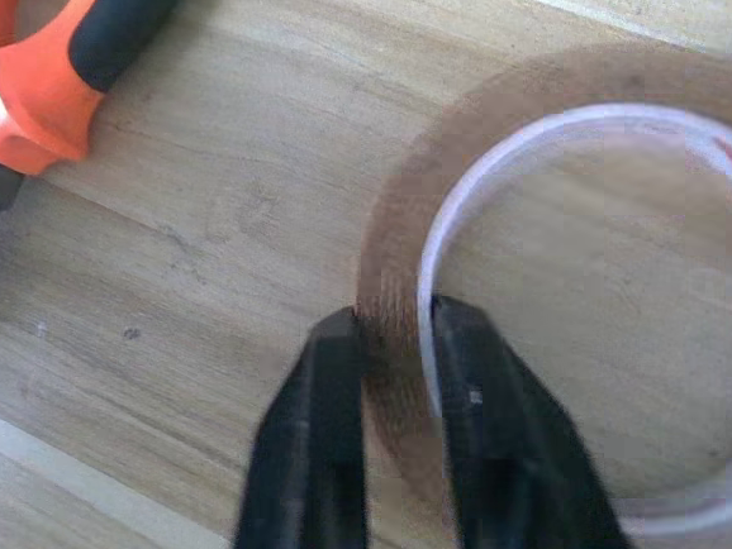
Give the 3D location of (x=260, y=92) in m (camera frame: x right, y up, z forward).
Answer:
(-0.024, 0.042, 0.115)

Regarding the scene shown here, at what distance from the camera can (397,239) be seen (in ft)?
0.348

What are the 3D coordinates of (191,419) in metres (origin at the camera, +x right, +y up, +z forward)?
(-0.040, -0.033, 0.113)

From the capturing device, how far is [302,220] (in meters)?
0.112

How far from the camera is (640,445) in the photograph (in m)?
0.102

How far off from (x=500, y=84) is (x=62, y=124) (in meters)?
0.095

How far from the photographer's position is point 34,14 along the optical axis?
0.115 m

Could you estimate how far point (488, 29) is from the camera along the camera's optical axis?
0.111m

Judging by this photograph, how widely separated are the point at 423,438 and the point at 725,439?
61 mm

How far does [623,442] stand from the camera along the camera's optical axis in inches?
4.04

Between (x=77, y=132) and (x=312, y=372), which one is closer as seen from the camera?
(x=312, y=372)

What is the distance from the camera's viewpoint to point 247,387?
0.112 metres

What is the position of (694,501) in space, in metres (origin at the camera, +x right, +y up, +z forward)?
(0.064, -0.044, 0.098)

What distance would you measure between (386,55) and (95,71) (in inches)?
2.49

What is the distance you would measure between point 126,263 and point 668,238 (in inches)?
4.70

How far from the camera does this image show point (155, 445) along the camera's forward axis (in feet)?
0.374

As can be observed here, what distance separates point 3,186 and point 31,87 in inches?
0.90

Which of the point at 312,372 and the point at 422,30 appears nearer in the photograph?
the point at 312,372

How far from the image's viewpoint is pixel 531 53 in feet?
0.358

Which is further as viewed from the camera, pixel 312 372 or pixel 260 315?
pixel 260 315

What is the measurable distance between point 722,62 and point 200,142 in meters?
0.113
